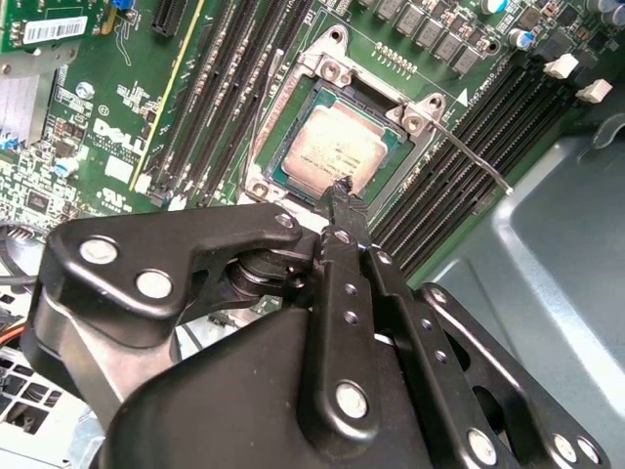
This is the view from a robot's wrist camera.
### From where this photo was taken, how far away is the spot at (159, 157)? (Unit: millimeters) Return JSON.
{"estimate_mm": 197}

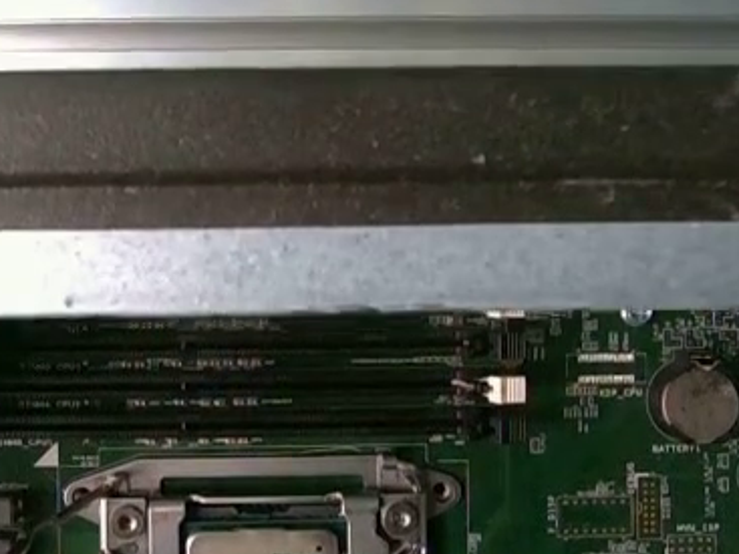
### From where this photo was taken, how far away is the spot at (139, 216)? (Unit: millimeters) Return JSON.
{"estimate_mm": 59}

